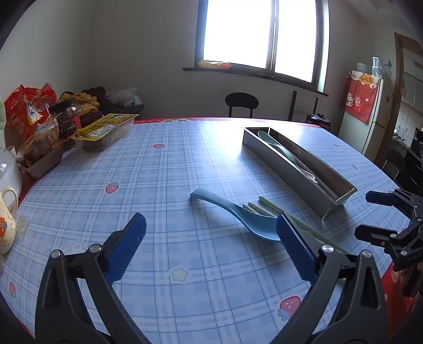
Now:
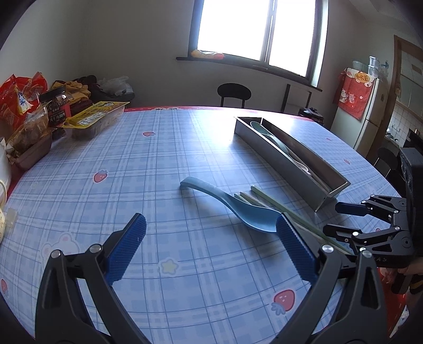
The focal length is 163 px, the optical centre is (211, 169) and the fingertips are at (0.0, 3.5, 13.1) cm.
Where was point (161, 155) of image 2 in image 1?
[172, 168]
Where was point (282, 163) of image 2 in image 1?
[290, 173]
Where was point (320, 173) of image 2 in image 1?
[327, 180]
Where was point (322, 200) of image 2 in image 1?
[329, 207]
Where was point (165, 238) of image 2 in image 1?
[176, 247]
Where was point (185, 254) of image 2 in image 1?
[195, 263]
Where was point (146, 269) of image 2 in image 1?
[156, 276]
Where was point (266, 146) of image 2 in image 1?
[274, 156]
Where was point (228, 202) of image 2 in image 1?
[236, 212]
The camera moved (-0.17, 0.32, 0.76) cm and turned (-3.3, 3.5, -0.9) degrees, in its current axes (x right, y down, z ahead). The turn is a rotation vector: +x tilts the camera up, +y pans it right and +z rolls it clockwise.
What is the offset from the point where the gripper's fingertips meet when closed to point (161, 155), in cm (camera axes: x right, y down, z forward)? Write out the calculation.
Match in image 1: (172, 168)
Lens distortion: small
With the camera's turn undone = (172, 168) rotated by (3.3, -3.5, 0.9) degrees = (161, 158)
Parallax in y = 158 - 155 = 3 px, too small to triangulate
Depth by eye ≈ 27.8 cm
Right of the camera ≈ -8.7 cm
Down from the camera ≈ -2.4 cm
From the fingertips = (right, down, depth) - fingertips = (-8.7, -2.4, 27.8) - (0.0, 3.5, 13.1) = (-8.7, -5.9, 14.7) cm
Between the fingers? no
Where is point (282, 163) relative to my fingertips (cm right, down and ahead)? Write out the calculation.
Match in image 1: (290, 173)
Lens distortion: small
With the camera's turn undone = (290, 173) rotated by (3.3, -3.5, 0.9) degrees = (278, 165)
Parallax in x = 278 - 282 = -4 px, too small to triangulate
Depth by eye ≈ 26.2 cm
Right of the camera ≈ 12.3 cm
Down from the camera ≈ -1.0 cm
From the fingertips = (right, down, depth) - fingertips = (12.3, -1.0, 26.2) - (0.0, 3.5, 13.1) = (12.3, -4.5, 13.1) cm
Between the fingers? no
